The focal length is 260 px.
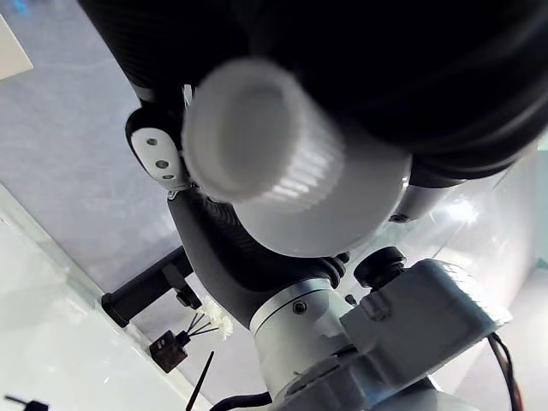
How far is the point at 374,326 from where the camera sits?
3.28 inches

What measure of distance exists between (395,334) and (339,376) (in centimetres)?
2.1

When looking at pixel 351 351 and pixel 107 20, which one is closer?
pixel 107 20

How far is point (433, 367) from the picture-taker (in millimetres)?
75

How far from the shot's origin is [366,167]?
0.200ft

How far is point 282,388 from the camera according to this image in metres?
0.094

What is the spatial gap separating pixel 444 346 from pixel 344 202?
5.1 centimetres

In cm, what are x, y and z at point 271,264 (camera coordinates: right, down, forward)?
(-0.4, 2.5, 12.6)

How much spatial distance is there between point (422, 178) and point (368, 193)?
2.5 centimetres

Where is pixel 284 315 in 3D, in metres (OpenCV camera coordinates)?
(0.002, 0.043, 0.110)

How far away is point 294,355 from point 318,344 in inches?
0.42

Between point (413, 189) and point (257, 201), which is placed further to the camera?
point (413, 189)

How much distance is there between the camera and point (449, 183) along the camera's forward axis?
0.079 metres

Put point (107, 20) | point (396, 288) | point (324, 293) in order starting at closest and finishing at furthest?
1. point (107, 20)
2. point (396, 288)
3. point (324, 293)

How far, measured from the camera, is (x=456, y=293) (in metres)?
0.075

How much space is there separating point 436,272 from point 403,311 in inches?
0.61

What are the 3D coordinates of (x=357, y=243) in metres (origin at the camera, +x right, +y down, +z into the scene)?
(0.021, 0.008, 0.069)

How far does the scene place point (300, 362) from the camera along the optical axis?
9.6 cm

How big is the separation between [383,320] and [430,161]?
0.051 metres

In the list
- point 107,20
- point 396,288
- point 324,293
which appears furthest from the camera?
point 324,293

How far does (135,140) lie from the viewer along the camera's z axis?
0.294ft

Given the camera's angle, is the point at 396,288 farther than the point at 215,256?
No

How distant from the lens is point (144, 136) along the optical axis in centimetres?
8.7
